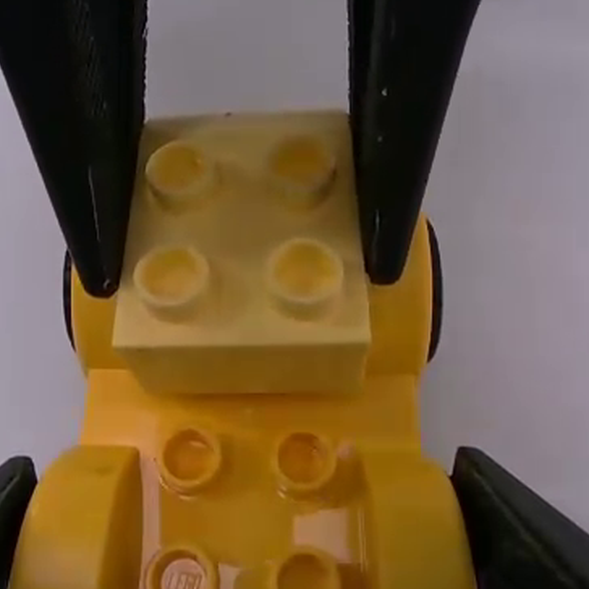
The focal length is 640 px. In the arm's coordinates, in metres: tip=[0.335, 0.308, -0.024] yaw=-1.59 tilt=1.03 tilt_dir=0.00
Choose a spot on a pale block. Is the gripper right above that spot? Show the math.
Pale block: at (240, 259)
Spot straight below the gripper: (246, 492)
Offset right in the image ≈ 0.000 m
Offset up in the image ≈ 0.026 m
Image right, in the arm's axes = (cos(yaw), sin(yaw)) = (cos(-1.59), sin(-1.59)) = (-0.019, -1.000)
Image up, in the arm's axes = (-sin(yaw), cos(yaw)) = (1.000, -0.019)
Move = offset right × image right + offset up × image up = 0.000 × (-0.019, -1.000) + 0.026 × (1.000, -0.019) = (0.026, 0.000) m
New position = tip + move = (0.335, 0.308) + (0.026, 0.000) = (0.361, 0.308) m
Length of the move = √(0.026² + 0.000²) = 0.026 m
Lined up (within 0.02 m)? 0.026 ≥ 0.02, so no
